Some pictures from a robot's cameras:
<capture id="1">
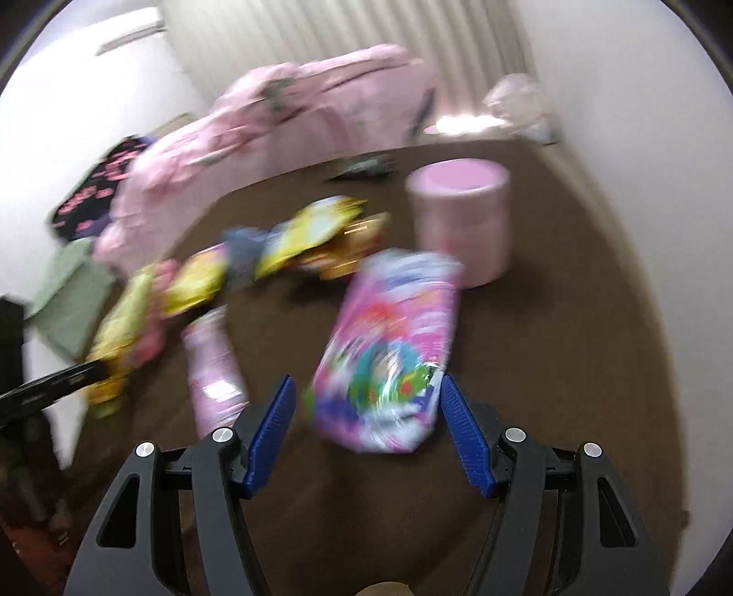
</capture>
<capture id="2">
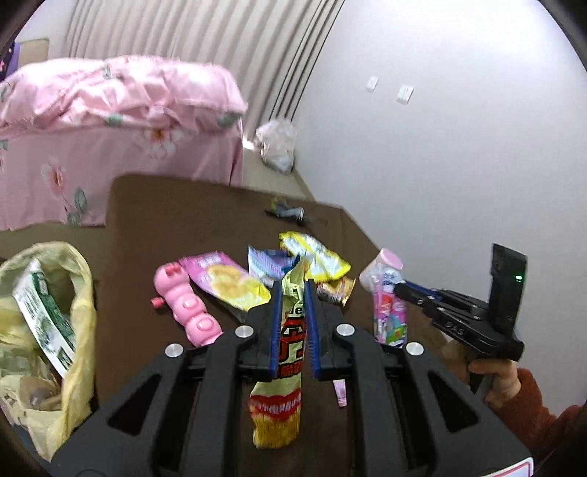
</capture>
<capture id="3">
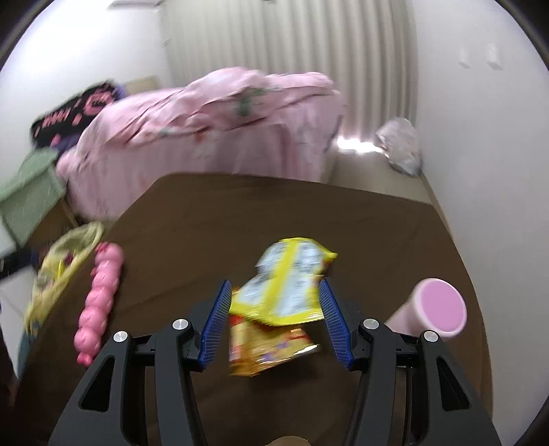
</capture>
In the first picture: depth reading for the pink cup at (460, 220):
5.5 in
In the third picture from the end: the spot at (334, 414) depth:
5.0 in
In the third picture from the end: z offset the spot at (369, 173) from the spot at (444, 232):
6.4 in
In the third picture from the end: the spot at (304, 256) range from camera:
7.8 in
